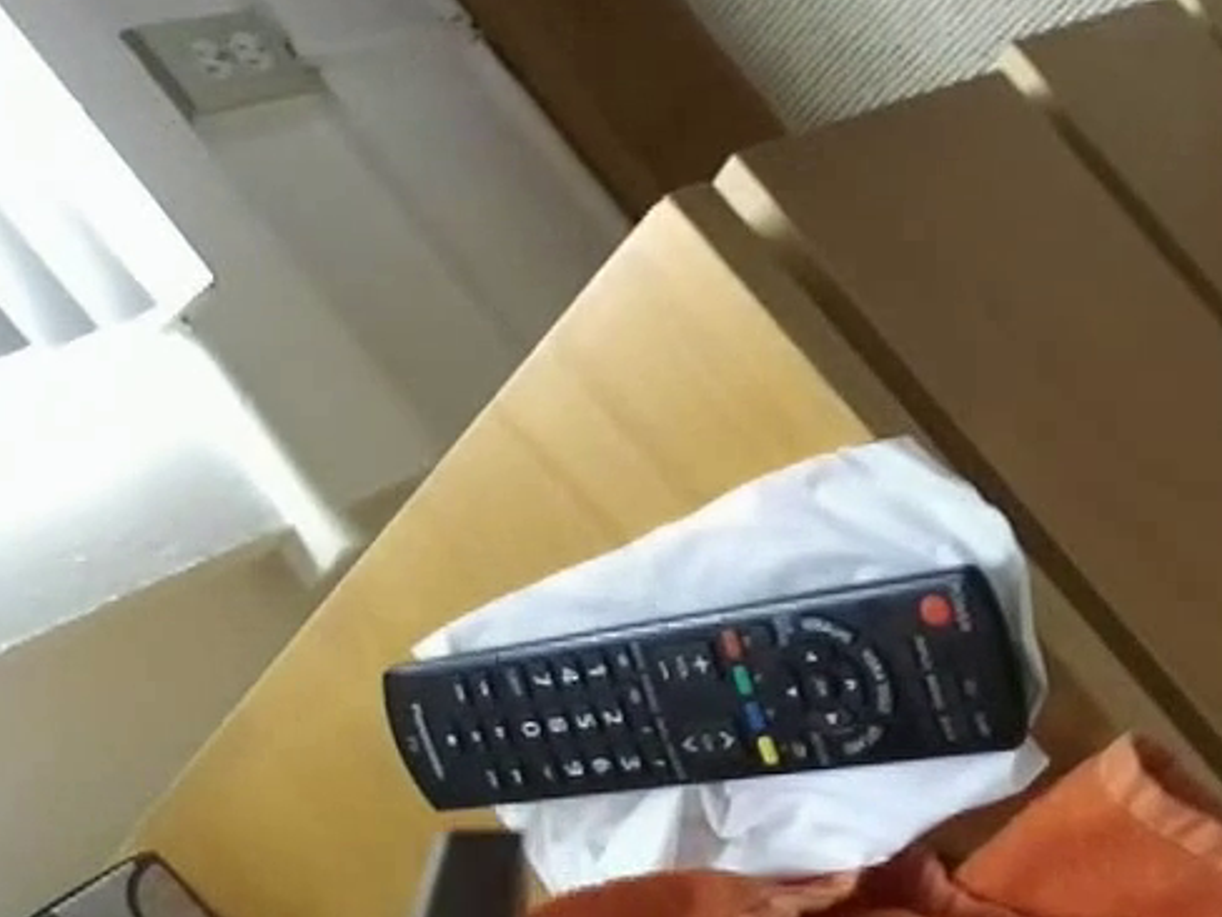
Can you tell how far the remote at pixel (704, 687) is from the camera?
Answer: 514 mm
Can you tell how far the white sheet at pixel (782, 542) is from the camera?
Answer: 497 mm
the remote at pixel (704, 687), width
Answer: 51 mm
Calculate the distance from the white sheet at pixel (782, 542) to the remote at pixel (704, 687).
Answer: 47 mm
